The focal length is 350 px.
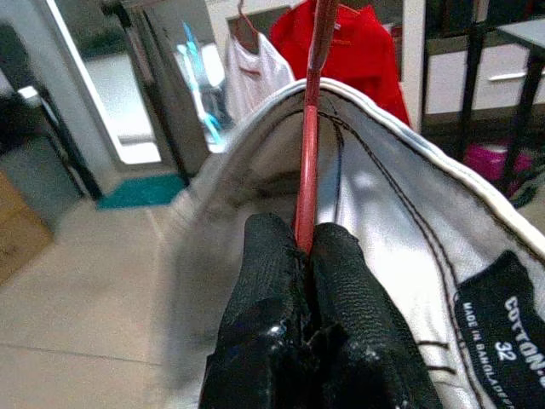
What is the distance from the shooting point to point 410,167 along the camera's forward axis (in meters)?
0.115

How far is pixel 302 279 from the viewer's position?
69 mm

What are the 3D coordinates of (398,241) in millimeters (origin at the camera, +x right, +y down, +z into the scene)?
(45, 15, 124)

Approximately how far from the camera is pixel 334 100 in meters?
0.126

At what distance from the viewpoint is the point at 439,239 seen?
0.110 m

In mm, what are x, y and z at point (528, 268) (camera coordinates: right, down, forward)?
(66, 18, 89)

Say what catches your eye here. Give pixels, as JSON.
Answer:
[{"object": "red hanger", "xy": [311, 128]}]

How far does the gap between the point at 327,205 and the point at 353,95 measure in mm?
43

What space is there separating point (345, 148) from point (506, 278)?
0.213ft

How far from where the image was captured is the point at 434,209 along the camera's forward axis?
11.1 cm

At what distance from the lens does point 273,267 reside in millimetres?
67

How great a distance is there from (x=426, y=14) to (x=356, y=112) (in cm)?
109.3

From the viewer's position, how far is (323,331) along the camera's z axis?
0.198 feet

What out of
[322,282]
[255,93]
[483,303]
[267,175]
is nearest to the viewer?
[322,282]

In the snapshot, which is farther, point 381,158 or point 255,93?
point 255,93

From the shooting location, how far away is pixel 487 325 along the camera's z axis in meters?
0.098

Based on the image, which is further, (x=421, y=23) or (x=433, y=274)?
(x=421, y=23)
